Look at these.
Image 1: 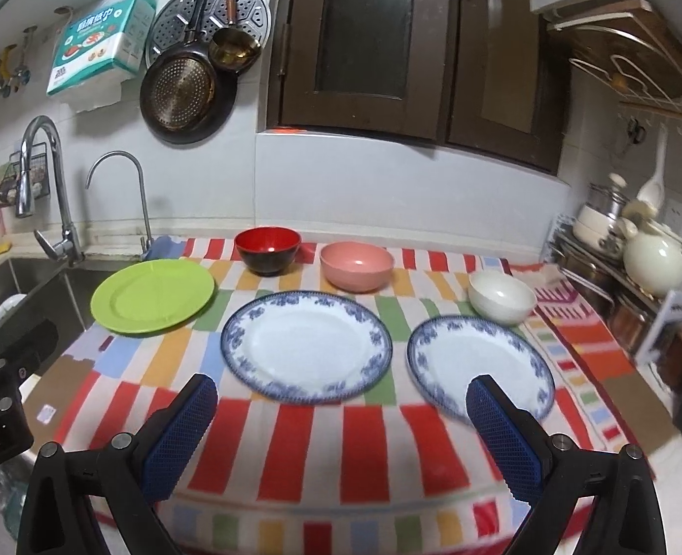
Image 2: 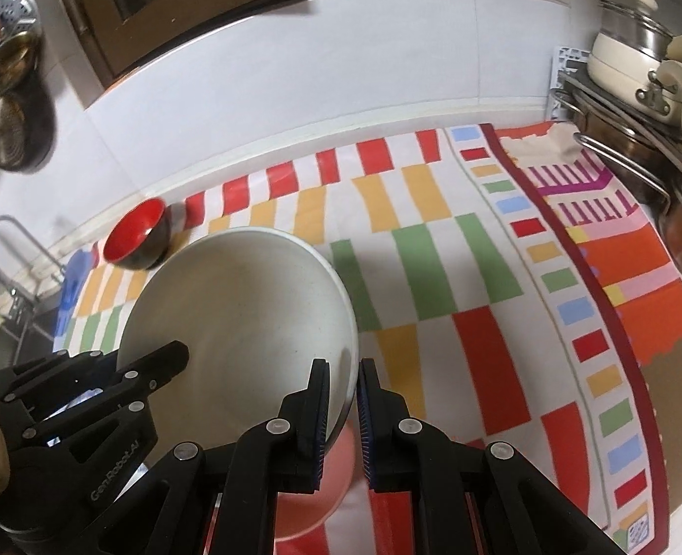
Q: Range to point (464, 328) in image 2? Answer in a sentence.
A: The photo places point (464, 328) in image 2 at a depth of 22.7cm.
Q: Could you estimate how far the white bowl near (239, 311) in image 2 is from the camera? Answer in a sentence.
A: The camera depth at the white bowl near (239, 311) in image 2 is 16.5cm.
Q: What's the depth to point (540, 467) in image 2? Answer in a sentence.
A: The range from the camera to point (540, 467) in image 2 is 14.8cm.
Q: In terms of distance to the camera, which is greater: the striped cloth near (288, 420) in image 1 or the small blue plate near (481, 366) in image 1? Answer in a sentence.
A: When the striped cloth near (288, 420) in image 1 and the small blue plate near (481, 366) in image 1 are compared by camera distance, the farther is the small blue plate.
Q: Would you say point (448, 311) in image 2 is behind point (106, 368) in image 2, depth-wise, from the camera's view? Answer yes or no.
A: yes
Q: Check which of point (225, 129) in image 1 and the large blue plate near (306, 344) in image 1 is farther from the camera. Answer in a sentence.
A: Of point (225, 129) in image 1 and the large blue plate near (306, 344) in image 1, the more remote from the camera is point (225, 129) in image 1.
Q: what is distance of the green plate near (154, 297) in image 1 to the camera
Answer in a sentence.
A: The camera sees the green plate near (154, 297) in image 1 at a depth of 40.1cm.
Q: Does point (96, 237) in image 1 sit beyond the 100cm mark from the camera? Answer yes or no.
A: no
